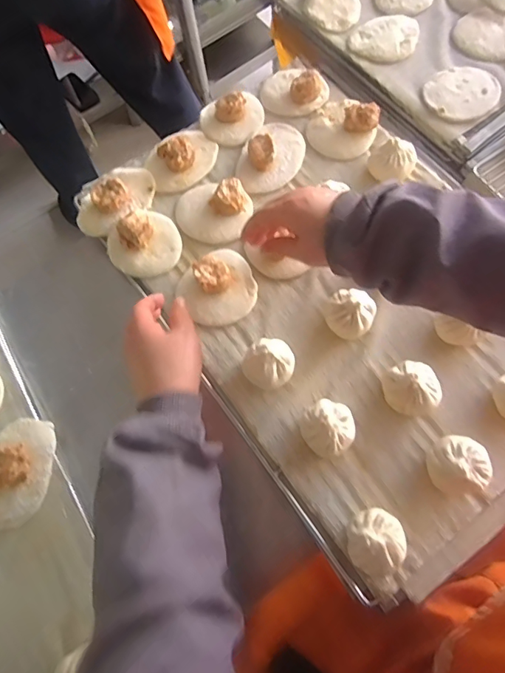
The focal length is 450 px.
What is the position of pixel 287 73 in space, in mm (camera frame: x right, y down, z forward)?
(51, -379, 647)

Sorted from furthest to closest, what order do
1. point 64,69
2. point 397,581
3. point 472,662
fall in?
point 64,69
point 397,581
point 472,662

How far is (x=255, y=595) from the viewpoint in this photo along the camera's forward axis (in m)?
0.595

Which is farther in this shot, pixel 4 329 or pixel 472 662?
pixel 4 329

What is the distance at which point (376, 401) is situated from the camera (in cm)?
49.4

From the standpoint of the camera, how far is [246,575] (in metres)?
0.598

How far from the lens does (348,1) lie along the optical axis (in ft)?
2.195

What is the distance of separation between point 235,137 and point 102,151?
1167 mm

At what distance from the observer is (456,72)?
2.040 ft

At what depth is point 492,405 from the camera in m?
0.483

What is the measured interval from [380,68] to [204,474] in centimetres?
60.0

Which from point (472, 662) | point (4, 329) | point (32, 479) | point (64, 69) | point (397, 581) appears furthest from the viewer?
point (64, 69)

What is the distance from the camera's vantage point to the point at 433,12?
2.183 ft

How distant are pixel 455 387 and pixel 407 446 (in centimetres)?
8.6

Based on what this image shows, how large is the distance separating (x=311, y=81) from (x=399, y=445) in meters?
0.485

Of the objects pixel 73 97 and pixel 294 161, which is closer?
pixel 294 161

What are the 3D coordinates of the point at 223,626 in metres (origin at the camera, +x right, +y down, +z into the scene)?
(-0.019, 0.190, 0.303)

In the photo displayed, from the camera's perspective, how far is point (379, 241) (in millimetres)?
362

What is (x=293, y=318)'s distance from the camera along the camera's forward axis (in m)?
0.530

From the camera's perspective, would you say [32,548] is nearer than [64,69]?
Yes

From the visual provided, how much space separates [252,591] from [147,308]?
0.401 meters

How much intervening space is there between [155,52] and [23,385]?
2.688 feet

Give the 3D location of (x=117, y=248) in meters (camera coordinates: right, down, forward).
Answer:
(-0.168, -0.110, 0.567)
